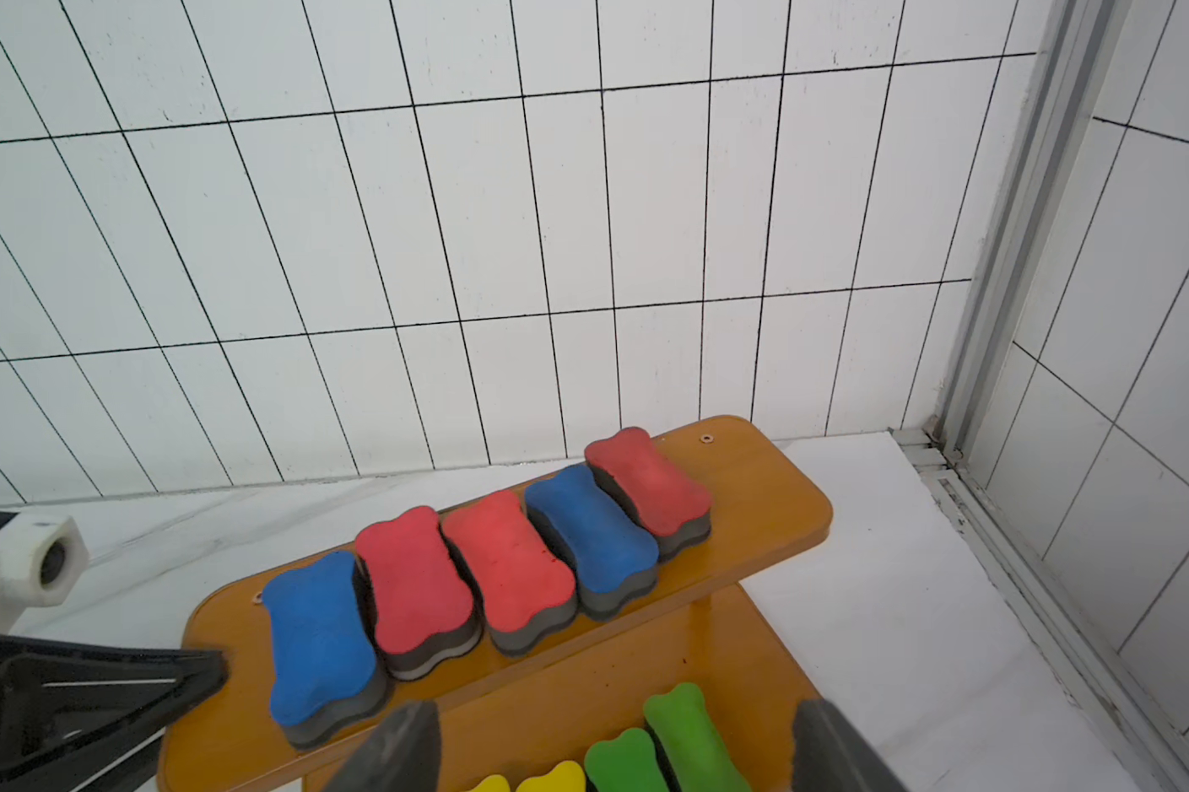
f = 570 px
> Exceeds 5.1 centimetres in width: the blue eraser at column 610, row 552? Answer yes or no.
no
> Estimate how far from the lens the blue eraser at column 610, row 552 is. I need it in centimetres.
23.8 centimetres
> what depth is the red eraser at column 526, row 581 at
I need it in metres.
0.230 metres
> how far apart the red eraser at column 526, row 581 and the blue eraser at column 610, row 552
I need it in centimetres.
3.6 centimetres
